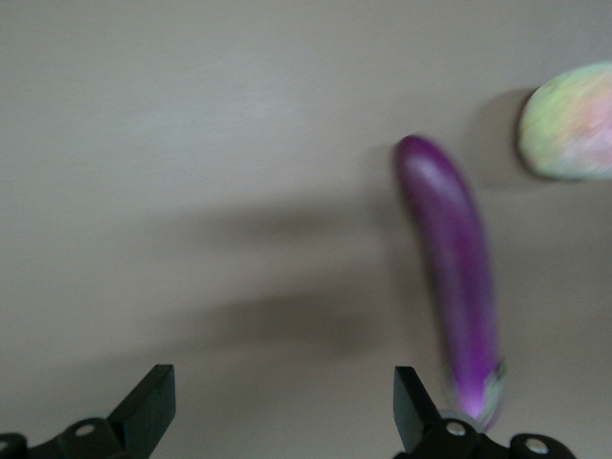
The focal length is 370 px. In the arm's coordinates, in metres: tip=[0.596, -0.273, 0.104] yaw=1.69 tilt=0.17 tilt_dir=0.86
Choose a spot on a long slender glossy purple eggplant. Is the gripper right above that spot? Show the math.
Long slender glossy purple eggplant: pixel (434, 190)
Where the gripper would land: (277, 285)
Offset right in the picture ≈ 0.104 m
Offset up in the picture ≈ 0.069 m
Picture right, in the arm's axes = (cos(yaw), sin(yaw)) = (cos(1.69), sin(1.69)) = (-0.119, 0.993)
Picture up, in the arm's axes = (-sin(yaw), cos(yaw)) = (-0.993, -0.119)
Move = offset right · picture right + offset up · picture up = 0.104 · (-0.119, 0.993) + 0.069 · (-0.993, -0.119) = (-0.081, 0.095) m
Target = tip + move = (0.596, -0.273) + (-0.081, 0.095) = (0.515, -0.178) m
Distance to move = √((-0.081)² + 0.095²) = 0.125 m
Lined up (within 0.02 m)? 0.125 ≥ 0.02, so no
